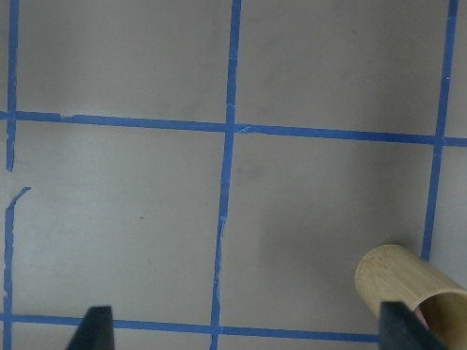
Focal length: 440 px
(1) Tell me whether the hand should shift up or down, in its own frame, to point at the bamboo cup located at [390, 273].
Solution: down
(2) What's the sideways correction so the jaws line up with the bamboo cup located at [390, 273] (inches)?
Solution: right 6.7 inches
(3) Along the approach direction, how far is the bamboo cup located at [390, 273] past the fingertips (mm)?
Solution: 277 millimetres
